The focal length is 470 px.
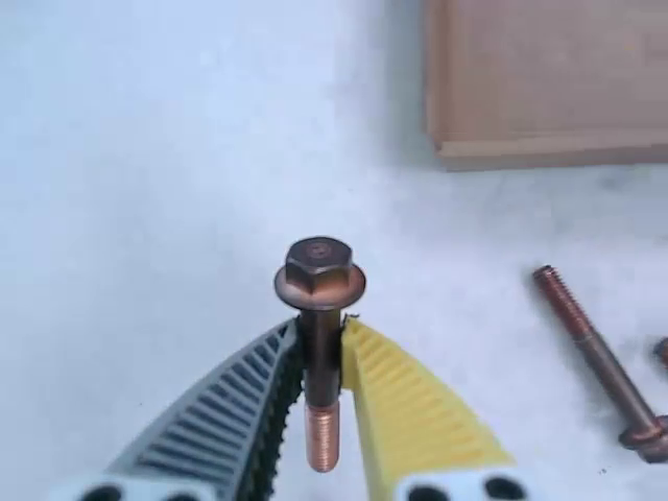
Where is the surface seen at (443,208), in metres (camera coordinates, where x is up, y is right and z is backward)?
(0.019, 0.050, -0.213)

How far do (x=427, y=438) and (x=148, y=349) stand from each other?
174 millimetres

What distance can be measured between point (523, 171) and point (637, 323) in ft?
0.268

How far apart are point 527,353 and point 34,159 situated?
9.82 inches

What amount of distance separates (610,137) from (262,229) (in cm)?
14.8

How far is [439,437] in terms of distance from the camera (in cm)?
8.7

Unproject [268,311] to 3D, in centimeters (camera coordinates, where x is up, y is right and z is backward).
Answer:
(-2.8, -3.0, -22.0)

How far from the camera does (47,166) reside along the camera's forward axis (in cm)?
23.0

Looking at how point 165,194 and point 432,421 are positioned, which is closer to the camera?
point 432,421

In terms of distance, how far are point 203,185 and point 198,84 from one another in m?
0.047

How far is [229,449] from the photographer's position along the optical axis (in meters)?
0.086

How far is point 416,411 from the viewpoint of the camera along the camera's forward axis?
0.311ft

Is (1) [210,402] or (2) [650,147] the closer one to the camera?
(1) [210,402]

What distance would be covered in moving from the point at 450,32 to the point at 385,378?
0.168 m

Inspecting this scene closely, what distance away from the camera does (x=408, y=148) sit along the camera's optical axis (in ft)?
0.703

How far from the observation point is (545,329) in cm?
20.9

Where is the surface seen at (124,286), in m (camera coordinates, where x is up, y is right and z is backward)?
(-0.017, -0.100, -0.226)

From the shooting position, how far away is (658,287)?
204 millimetres

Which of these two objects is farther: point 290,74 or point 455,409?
point 290,74

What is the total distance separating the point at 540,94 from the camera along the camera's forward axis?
20.7 cm

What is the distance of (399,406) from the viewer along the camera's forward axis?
97mm
